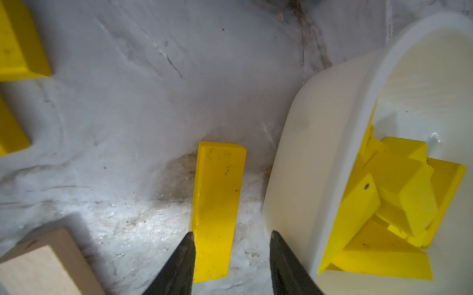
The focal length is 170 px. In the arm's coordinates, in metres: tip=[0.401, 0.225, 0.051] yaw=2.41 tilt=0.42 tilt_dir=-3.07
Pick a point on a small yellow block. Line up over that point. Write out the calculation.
Small yellow block: at (220, 158)
Spot straight below the gripper: (226, 223)
Offset right in the picture ≈ -0.003 m
Offset up in the picture ≈ 0.043 m
Picture right, in the arm's axes = (cos(yaw), sin(yaw)) = (cos(2.41), sin(2.41)) = (-0.744, 0.668)
Picture up, in the arm's axes = (-sin(yaw), cos(yaw)) = (-0.668, -0.744)
Move = offset right × picture right + offset up × picture up = -0.003 × (-0.744, 0.668) + 0.043 × (-0.668, -0.744) = (-0.026, -0.034) m
Target = tip + move = (0.401, 0.225) + (-0.026, -0.034) = (0.375, 0.191) m
Length of the move = √((-0.026)² + (-0.034)²) = 0.043 m
Lined up already (within 0.02 m)? 0.043 ≥ 0.02, so no
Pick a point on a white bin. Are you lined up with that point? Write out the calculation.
White bin: at (417, 111)
Spot straight below the gripper: (226, 223)
Offset right in the picture ≈ 0.192 m
Offset up in the picture ≈ 0.072 m
Picture right, in the arm's axes = (cos(yaw), sin(yaw)) = (cos(2.41), sin(2.41)) = (-0.744, 0.668)
Picture up, in the arm's axes = (-sin(yaw), cos(yaw)) = (-0.668, -0.744)
Move = offset right × picture right + offset up × picture up = 0.192 × (-0.744, 0.668) + 0.072 × (-0.668, -0.744) = (-0.191, 0.075) m
Target = tip + move = (0.401, 0.225) + (-0.191, 0.075) = (0.210, 0.300) m
Length of the move = √((-0.191)² + 0.075²) = 0.205 m
Lined up (within 0.02 m)? 0.205 ≥ 0.02, so no
